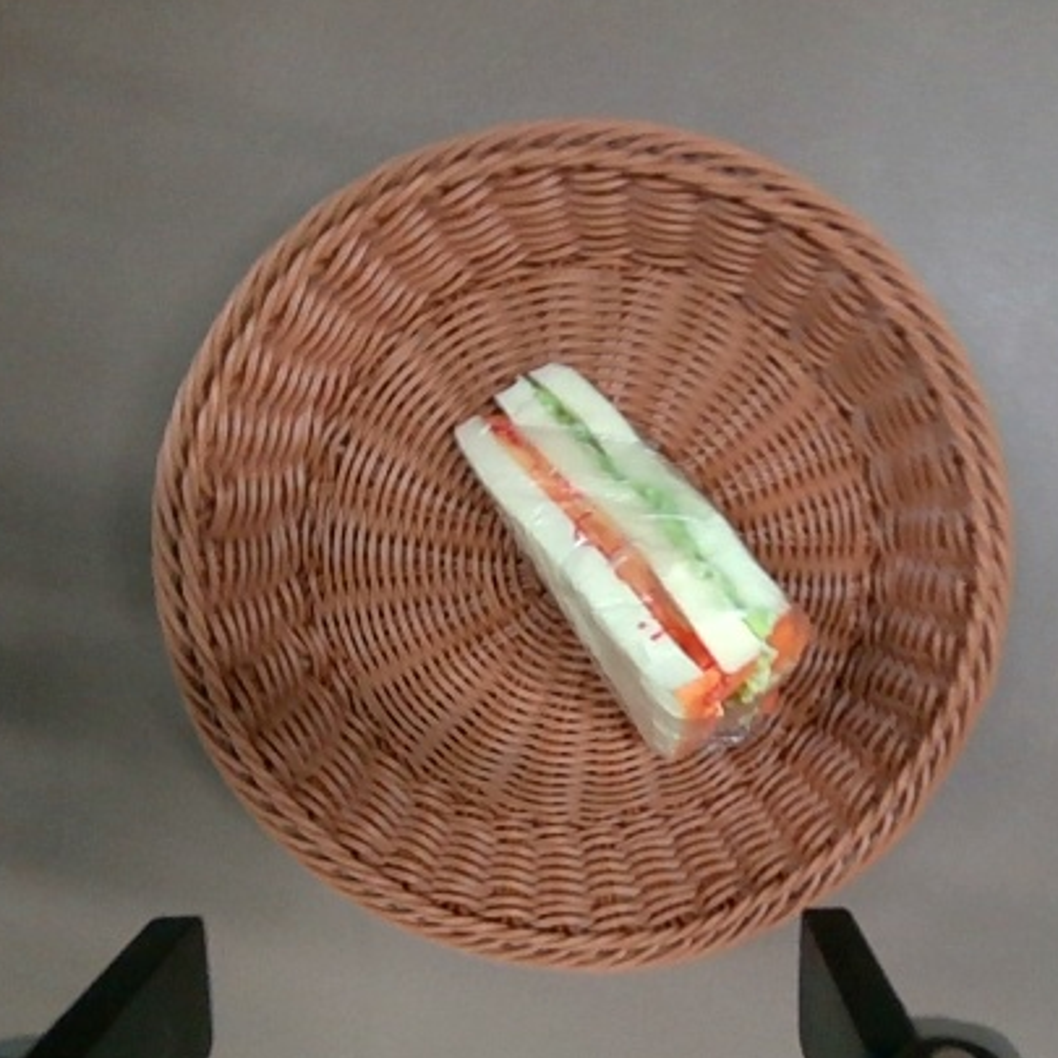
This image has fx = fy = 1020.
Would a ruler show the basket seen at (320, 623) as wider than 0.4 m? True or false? false
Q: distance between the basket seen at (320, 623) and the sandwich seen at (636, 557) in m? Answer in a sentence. The distance of the basket seen at (320, 623) from the sandwich seen at (636, 557) is about 0.153 m.
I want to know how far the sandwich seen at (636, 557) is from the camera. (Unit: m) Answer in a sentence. In camera coordinates, the sandwich seen at (636, 557) has a depth of 0.296 m.
